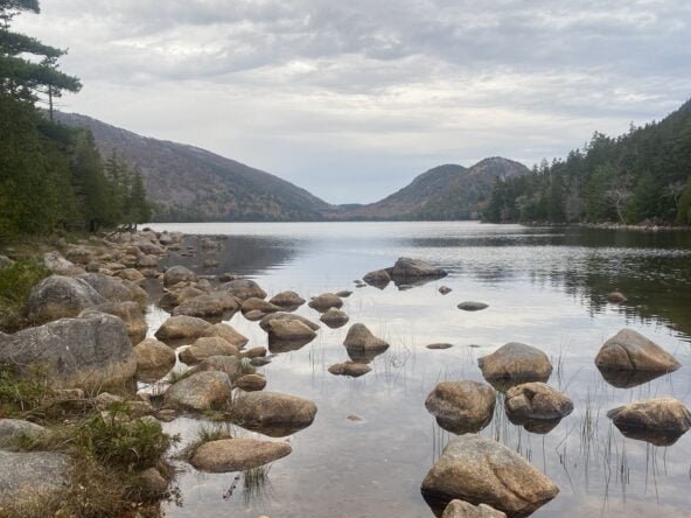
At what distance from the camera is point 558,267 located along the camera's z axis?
46897mm

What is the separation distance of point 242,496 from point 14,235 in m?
28.1

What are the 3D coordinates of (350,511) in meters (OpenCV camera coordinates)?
(0.08, 3.60, 8.42)

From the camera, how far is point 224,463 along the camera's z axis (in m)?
9.89

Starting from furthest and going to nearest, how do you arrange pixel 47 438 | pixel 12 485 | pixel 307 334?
pixel 307 334 → pixel 47 438 → pixel 12 485

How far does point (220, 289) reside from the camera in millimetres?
30996

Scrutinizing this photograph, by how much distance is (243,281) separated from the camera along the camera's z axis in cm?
3255

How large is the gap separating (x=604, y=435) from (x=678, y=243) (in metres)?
66.2

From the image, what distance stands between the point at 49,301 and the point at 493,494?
1484cm

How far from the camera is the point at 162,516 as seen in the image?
324 inches

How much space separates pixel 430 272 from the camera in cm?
4354

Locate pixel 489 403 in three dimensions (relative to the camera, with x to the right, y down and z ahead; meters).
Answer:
(3.10, 3.10, 12.62)

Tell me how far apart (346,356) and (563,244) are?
215ft

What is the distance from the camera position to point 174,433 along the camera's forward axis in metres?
11.3

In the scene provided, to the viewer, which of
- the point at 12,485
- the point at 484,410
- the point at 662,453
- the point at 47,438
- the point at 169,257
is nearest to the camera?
the point at 12,485

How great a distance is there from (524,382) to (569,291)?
2011cm

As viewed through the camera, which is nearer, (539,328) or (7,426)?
(7,426)

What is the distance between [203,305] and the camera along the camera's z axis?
27096 mm

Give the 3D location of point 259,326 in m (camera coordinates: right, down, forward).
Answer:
(-3.35, 2.67, 23.90)

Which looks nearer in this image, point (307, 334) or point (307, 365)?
point (307, 365)

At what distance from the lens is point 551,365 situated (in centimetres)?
1585

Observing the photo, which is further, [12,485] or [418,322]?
[418,322]

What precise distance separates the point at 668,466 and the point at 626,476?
96 cm
